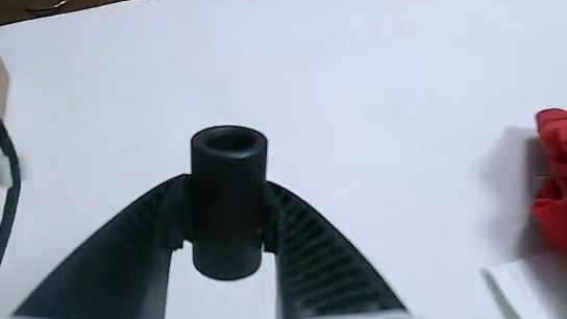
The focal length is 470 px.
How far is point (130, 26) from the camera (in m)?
0.400
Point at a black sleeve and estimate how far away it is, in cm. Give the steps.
Position in the image: (228, 174)
Edges: (192, 203), (266, 203)
Size in pixels = 266 - 192 = 74 px
Actual size ~ 2.0 cm
Distance from the camera = focal length * actual size / size in pixels = 470 * 2.0 / 74 = 12.7 cm
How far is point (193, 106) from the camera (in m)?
0.333
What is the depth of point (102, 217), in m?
0.272
